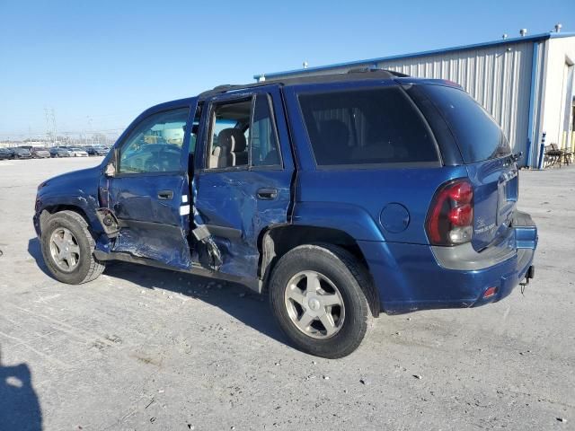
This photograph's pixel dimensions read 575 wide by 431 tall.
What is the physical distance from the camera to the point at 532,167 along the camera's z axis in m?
18.1

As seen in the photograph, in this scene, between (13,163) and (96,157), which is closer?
(13,163)

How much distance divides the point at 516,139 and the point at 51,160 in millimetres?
41057

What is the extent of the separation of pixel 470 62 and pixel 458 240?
18003 millimetres

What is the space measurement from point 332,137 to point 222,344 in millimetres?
1837

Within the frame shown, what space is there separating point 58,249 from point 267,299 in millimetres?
2471

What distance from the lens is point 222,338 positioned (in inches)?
144

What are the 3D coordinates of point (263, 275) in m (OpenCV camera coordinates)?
(-0.19, 0.47, 3.53)

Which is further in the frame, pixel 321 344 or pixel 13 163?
pixel 13 163

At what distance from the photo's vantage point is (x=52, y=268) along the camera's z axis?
200 inches

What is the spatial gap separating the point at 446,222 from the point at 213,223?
188 centimetres

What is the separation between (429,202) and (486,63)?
17.8 m

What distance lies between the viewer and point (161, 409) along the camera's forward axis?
2.74 metres

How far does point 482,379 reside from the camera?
2949 millimetres

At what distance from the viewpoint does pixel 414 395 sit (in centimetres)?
280

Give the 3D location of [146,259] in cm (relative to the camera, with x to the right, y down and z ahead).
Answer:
(-137, 43, 434)

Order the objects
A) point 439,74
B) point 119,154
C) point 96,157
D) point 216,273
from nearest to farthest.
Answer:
1. point 216,273
2. point 119,154
3. point 439,74
4. point 96,157

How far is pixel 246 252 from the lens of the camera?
3559 millimetres

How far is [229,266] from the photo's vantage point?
3697 mm

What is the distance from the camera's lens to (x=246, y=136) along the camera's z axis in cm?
395

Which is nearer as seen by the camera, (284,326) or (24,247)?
(284,326)

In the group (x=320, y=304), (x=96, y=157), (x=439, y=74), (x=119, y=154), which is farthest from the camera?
(x=96, y=157)

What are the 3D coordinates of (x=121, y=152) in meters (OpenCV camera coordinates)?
(-1.68, -0.64, 4.49)
